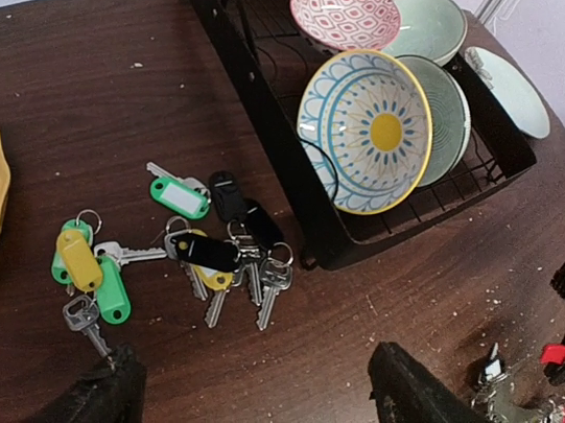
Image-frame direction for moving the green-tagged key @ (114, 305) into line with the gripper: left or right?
right
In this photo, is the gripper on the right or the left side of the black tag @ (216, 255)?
right
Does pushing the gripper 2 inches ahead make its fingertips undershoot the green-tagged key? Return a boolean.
true
